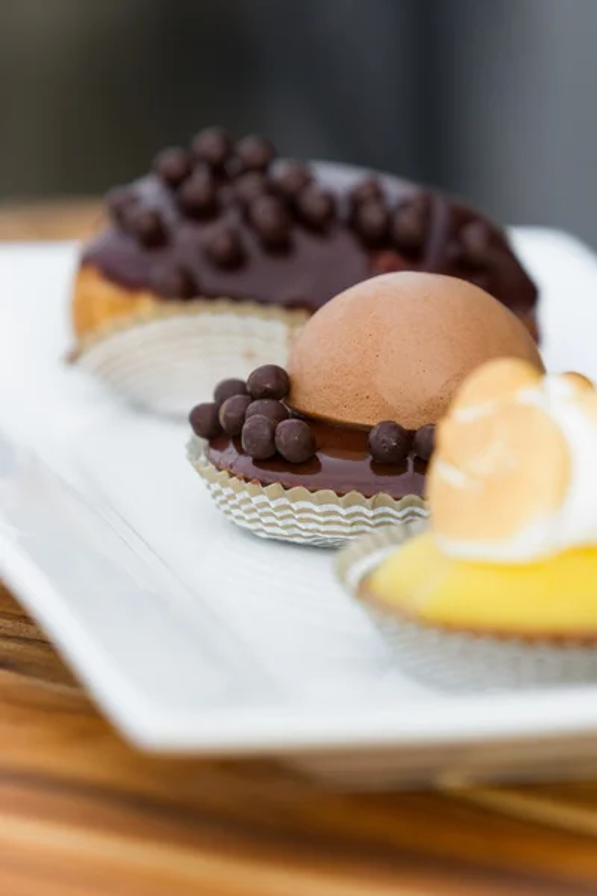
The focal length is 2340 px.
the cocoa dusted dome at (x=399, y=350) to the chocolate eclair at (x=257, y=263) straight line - 10.3 cm
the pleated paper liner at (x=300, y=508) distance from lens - 40.4 cm
